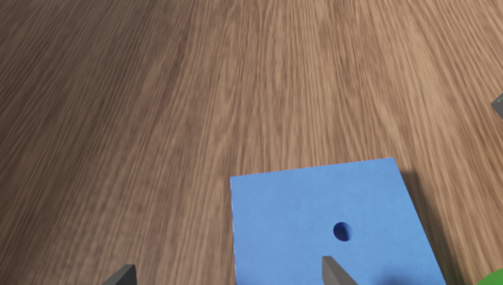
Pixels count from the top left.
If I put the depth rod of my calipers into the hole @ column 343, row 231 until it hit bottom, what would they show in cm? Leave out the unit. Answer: 1.3
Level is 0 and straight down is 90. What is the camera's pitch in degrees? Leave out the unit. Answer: 57
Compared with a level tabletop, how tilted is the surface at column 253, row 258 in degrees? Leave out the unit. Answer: 0
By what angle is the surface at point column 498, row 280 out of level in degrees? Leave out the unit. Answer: 90
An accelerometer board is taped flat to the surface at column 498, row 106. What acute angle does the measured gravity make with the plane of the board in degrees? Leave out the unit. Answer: 0
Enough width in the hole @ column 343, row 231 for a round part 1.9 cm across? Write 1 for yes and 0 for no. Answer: 0
